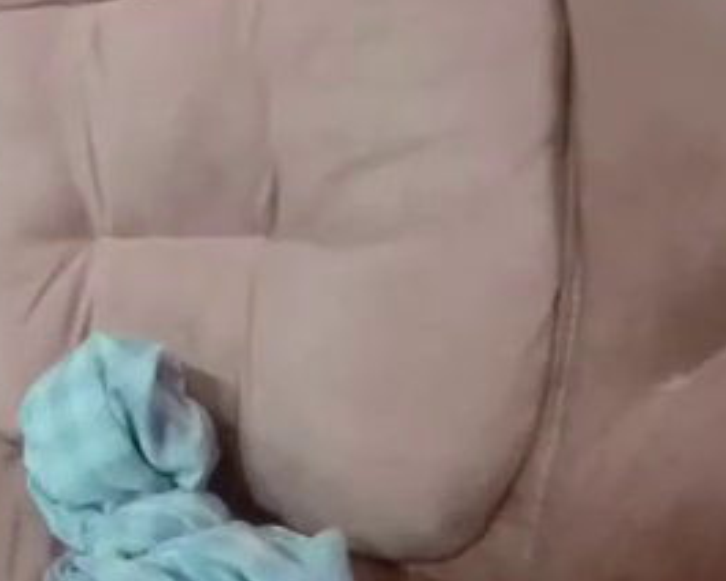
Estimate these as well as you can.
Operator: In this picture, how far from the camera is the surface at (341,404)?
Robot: 16.1 cm.
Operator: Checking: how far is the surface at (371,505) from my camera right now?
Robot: 15.5 cm.
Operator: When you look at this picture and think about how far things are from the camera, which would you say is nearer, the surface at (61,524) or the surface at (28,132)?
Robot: The surface at (61,524).
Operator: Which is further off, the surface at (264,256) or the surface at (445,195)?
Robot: The surface at (264,256).
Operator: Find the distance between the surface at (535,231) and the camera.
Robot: 15.3 cm.
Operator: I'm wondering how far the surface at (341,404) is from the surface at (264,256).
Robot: 7.3 cm.
